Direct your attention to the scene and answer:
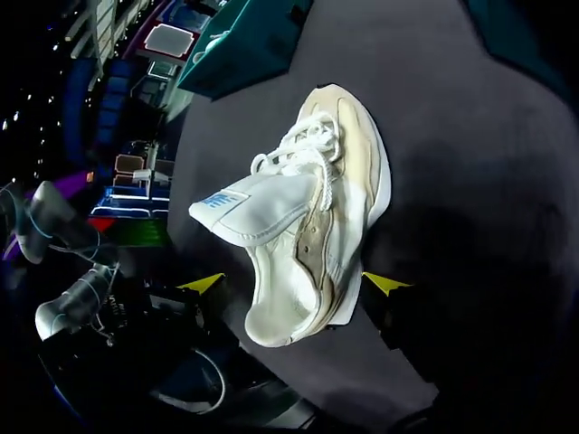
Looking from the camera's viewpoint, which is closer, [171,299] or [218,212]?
[171,299]

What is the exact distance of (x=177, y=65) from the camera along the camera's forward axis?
4600mm

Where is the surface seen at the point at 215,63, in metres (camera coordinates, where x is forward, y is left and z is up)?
(0.290, 0.161, 0.298)

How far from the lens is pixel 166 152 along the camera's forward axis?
13.796 ft

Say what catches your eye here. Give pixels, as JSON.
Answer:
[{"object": "shoe", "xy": [336, 181]}]

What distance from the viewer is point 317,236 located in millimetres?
132

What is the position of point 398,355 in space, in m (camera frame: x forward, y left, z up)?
(0.154, -0.128, -0.181)

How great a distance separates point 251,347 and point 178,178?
70.3cm

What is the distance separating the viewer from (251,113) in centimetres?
36.3

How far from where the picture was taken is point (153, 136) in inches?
186.47

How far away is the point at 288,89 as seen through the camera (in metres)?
0.30

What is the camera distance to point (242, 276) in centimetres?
36.0

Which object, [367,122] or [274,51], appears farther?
[274,51]

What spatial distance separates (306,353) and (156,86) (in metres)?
7.98

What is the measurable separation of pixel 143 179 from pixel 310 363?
6.06 meters

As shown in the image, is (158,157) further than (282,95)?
Yes

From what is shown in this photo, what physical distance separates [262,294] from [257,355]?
0.946 ft

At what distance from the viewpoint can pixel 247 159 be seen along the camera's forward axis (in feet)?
1.18
